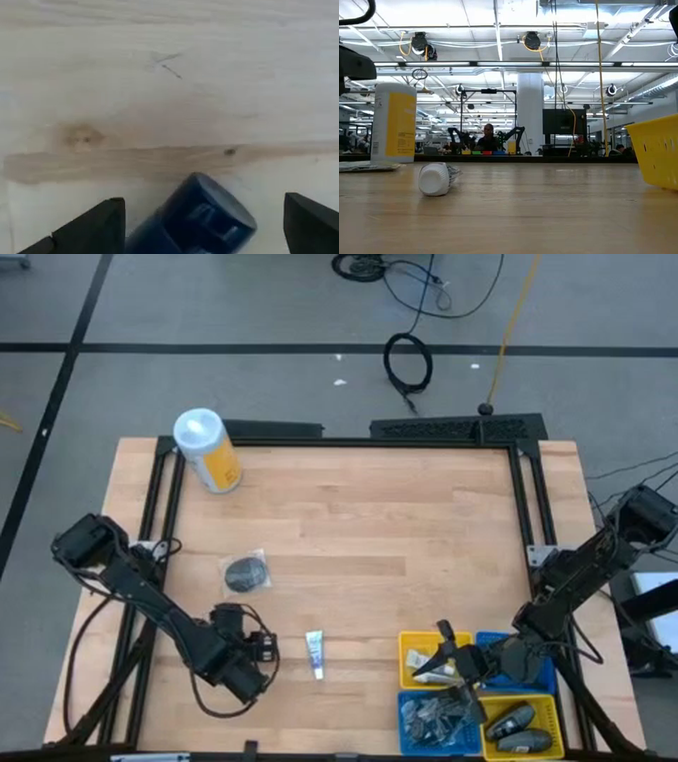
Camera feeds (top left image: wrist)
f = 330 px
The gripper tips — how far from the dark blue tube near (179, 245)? 0.6 in
